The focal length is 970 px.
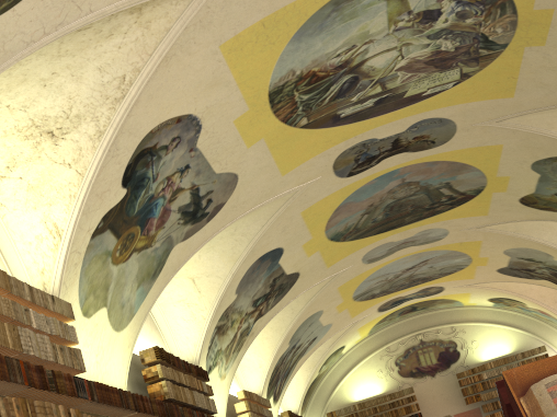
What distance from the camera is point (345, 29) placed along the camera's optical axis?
44.4 ft

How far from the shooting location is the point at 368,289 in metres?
29.7

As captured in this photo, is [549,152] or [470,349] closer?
[549,152]

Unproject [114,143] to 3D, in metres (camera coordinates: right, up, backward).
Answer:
(-2.05, 0.80, -12.24)

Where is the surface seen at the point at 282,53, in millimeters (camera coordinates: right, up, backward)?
(50, 2082, -13362)

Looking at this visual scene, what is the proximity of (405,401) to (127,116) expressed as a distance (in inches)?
1016

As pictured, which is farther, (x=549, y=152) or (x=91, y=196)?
(x=549, y=152)

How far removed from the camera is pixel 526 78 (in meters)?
16.3

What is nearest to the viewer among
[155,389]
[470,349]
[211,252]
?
[155,389]

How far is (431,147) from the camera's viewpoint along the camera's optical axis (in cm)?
1916

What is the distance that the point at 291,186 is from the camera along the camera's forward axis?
18.1 meters

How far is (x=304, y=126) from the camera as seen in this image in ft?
52.4

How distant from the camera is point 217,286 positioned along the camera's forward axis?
773 inches

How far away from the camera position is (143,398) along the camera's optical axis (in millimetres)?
14193

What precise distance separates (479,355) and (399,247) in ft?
39.1

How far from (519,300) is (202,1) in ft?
84.9

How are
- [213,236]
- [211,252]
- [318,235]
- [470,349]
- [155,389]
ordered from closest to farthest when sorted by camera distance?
[155,389], [213,236], [211,252], [318,235], [470,349]

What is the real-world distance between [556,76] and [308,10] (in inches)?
215

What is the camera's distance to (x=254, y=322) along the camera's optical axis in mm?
23315

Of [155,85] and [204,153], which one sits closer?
[155,85]

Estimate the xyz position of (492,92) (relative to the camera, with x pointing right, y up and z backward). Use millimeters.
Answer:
(3653, 1963, -16889)

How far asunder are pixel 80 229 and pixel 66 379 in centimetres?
223

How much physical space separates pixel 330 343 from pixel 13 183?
23.1m
